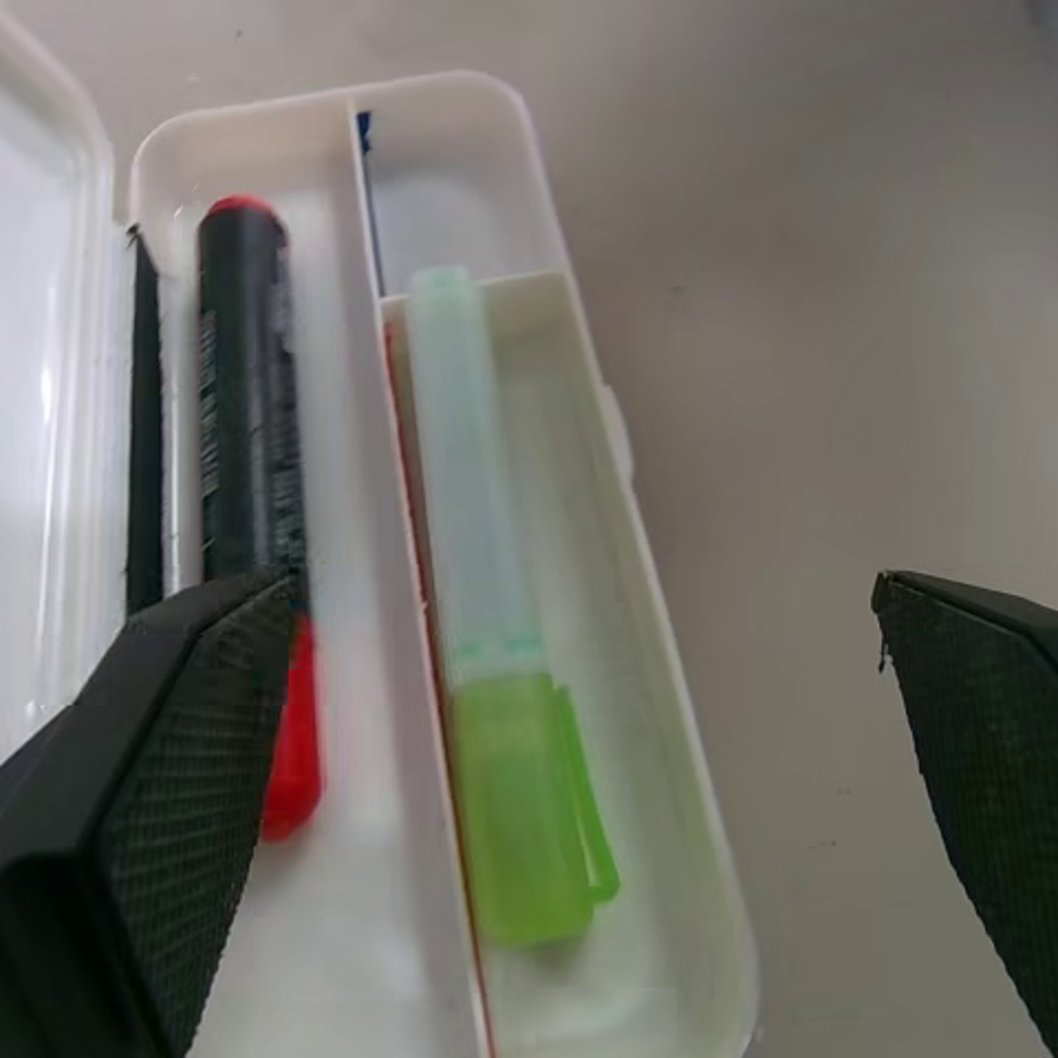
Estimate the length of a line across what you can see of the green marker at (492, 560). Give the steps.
Real span ≈ 12.3 cm
Edge pixels: (445, 270), (554, 940)
Apparent span = √((554 - 445)² + (940 - 270)²) = 679 px
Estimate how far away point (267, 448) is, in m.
0.15
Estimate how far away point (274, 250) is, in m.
0.17
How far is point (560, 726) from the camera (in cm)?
14.0
